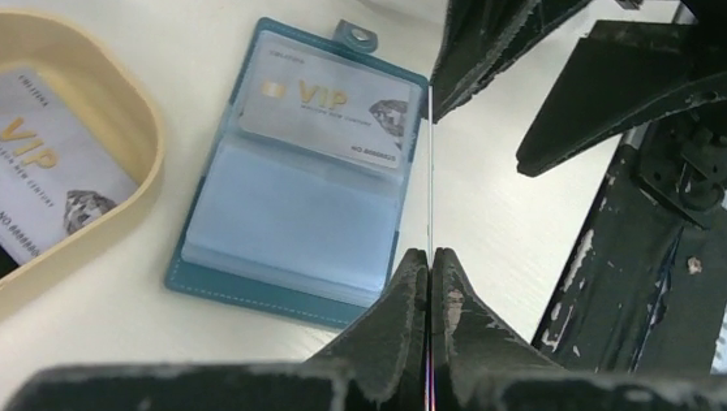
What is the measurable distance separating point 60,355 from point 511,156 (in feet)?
0.830

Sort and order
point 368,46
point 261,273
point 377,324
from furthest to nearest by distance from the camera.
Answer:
point 368,46
point 261,273
point 377,324

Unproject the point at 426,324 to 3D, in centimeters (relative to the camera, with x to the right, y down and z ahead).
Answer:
(1.1, 2.1, 9.7)

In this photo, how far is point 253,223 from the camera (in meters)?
0.278

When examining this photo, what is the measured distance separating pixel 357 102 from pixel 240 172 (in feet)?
0.248

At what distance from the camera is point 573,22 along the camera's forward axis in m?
0.390

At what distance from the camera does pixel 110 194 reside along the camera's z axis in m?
0.269

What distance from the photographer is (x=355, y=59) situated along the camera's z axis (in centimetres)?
32.8

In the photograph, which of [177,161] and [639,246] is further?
[639,246]

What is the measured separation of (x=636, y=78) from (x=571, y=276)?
0.507 feet

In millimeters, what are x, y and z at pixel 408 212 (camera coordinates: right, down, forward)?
(26, 4, 312)

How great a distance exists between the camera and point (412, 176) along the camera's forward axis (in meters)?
0.320

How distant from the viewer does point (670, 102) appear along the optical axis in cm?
19.5

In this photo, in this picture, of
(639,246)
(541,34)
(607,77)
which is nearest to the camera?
(541,34)

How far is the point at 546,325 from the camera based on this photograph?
31.5cm

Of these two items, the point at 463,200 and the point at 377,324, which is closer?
the point at 377,324

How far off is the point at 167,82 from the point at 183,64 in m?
0.013

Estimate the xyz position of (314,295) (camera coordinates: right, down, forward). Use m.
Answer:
(-0.023, 0.044, 0.279)

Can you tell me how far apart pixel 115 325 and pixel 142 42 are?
0.143 m

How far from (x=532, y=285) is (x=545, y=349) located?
3.7 centimetres

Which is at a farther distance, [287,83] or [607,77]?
[287,83]

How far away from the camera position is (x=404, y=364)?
7.7 cm

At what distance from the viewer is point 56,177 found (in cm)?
26.4
